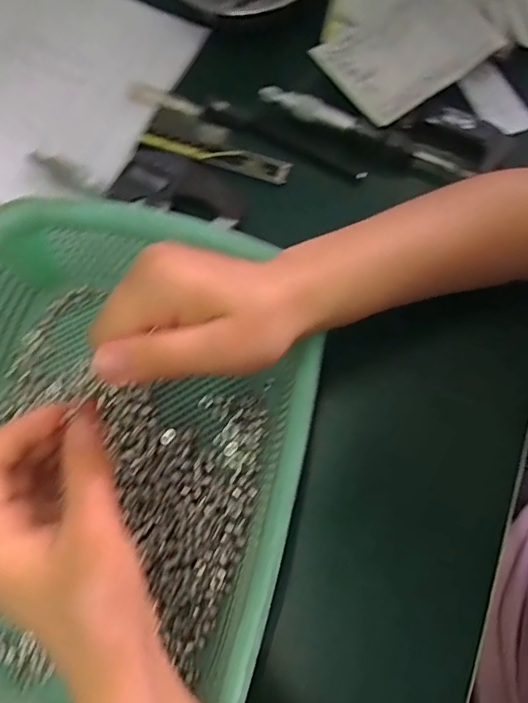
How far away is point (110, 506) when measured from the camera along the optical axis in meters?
0.224

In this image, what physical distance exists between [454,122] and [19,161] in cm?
32.4

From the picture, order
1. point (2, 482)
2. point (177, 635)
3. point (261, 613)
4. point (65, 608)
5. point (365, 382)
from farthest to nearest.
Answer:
1. point (365, 382)
2. point (177, 635)
3. point (261, 613)
4. point (2, 482)
5. point (65, 608)

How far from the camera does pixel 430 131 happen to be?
1.300 ft

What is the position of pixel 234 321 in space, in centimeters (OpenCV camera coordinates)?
(-1.3, -1.3, 23.3)

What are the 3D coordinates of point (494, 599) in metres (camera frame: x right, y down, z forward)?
(0.175, 0.189, 0.412)

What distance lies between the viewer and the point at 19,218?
31.7 cm

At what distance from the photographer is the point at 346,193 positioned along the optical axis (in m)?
0.409

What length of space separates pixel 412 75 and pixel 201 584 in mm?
380

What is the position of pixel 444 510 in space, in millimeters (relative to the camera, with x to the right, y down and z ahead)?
(146, 129, 439)

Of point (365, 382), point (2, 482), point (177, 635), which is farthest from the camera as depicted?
point (365, 382)

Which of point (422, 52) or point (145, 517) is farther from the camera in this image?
point (422, 52)

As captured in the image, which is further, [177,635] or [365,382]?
[365,382]

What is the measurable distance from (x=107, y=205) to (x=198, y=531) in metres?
0.206

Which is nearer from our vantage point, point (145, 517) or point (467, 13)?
point (145, 517)

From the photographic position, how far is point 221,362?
0.236 meters

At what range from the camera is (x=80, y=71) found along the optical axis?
41.9 cm

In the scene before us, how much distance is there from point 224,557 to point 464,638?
0.226 meters

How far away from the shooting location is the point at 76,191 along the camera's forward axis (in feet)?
1.330

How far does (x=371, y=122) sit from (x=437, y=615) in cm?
38.4

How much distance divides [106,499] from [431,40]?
38.7 cm

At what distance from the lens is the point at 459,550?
1.438 feet

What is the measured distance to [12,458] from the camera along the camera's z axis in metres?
0.233
